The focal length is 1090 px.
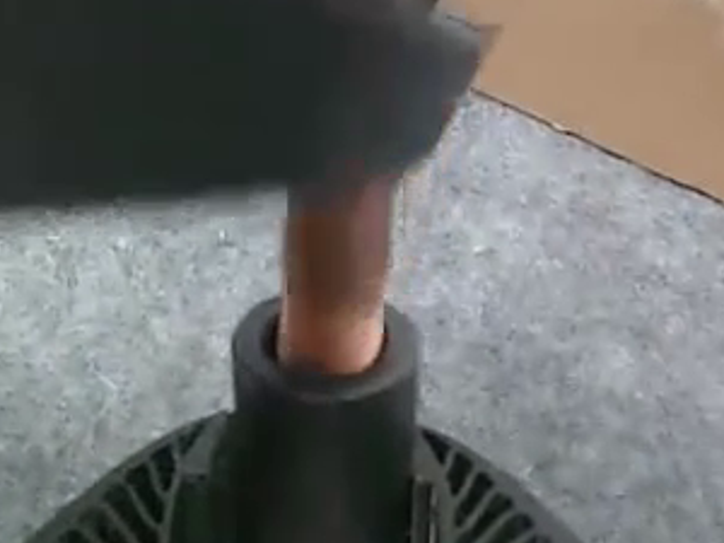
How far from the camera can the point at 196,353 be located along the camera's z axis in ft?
0.85

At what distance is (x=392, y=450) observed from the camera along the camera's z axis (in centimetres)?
11.6

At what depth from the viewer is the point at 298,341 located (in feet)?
0.36

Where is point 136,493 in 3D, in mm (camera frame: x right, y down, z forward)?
(-23, 23, 113)

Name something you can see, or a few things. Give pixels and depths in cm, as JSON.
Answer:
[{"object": "black sleeve", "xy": [324, 510], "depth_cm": 11.7}]

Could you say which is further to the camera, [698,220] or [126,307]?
[698,220]

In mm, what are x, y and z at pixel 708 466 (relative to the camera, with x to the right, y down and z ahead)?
(82, 47, 258)

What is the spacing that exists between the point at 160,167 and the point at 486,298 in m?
0.21

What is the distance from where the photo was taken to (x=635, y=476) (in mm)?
255

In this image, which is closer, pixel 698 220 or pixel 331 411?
pixel 331 411

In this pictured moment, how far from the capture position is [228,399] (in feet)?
0.83

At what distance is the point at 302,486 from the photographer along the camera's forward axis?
0.12m

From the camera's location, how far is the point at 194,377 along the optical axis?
0.841 ft

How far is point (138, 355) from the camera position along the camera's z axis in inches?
10.15

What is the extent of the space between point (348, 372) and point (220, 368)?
0.15 meters

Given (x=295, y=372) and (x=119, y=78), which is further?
(x=295, y=372)

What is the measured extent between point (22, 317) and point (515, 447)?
120 mm

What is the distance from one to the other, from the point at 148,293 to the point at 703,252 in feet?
0.48
